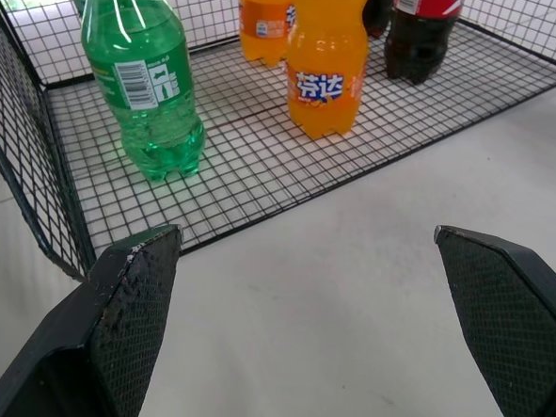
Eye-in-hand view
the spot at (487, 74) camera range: 390 mm
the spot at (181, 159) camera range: 273 mm
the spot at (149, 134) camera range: 252 mm
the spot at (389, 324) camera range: 212 mm
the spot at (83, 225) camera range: 263 mm
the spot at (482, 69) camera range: 397 mm
